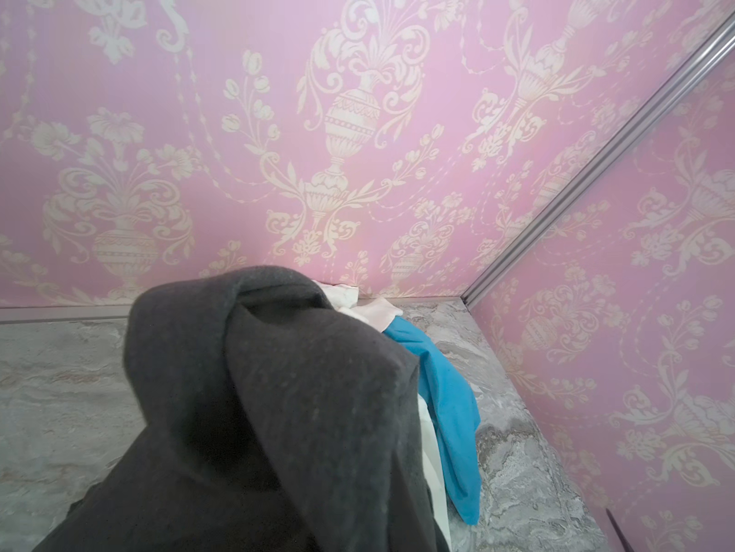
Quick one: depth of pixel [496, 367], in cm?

84.5 cm

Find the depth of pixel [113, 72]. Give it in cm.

32.4 cm

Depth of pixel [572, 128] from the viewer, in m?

0.614 m

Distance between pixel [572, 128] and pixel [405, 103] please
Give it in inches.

15.3 in

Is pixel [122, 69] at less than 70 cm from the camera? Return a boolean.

true

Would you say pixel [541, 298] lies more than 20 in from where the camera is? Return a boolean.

true

